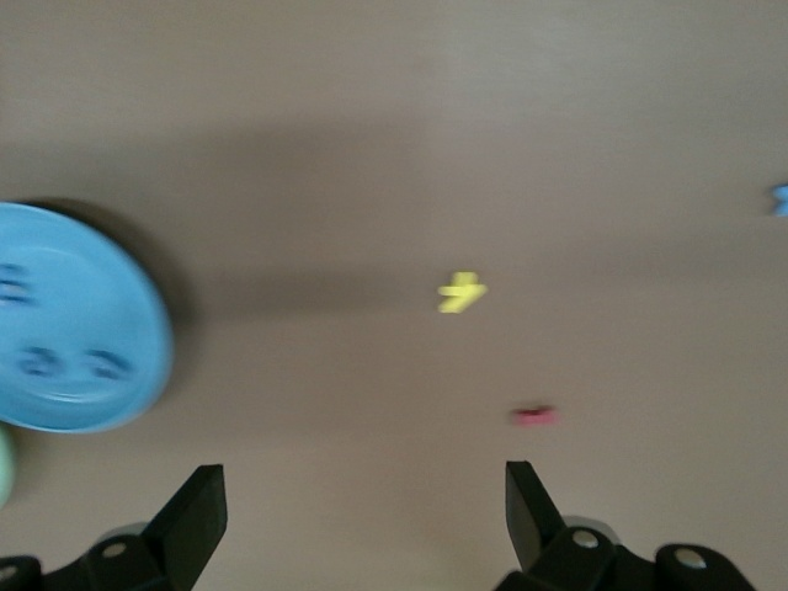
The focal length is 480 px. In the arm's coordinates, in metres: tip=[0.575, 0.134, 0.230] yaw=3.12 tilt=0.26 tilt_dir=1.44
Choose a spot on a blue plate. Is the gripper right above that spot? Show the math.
Blue plate: at (86, 333)
Spot straight below the gripper: (388, 265)
Offset right in the image ≈ -0.253 m
Offset up in the image ≈ -0.055 m
Image right, in the arm's axes = (cos(yaw), sin(yaw)) = (cos(3.12), sin(3.12)) = (-1.000, 0.022)
Image up, in the arm's axes = (-sin(yaw), cos(yaw)) = (-0.022, -1.000)
Move = offset right * image right + offset up * image up = -0.253 * (-1.000, 0.022) + (-0.055) * (-0.022, -1.000) = (0.254, 0.049) m
Goal = tip + move = (0.575, 0.134) + (0.254, 0.049) = (0.829, 0.183) m
Distance to move = sqrt(0.254^2 + 0.049^2) = 0.259 m
Lined up (within 0.02 m)? 0.259 >= 0.02, so no
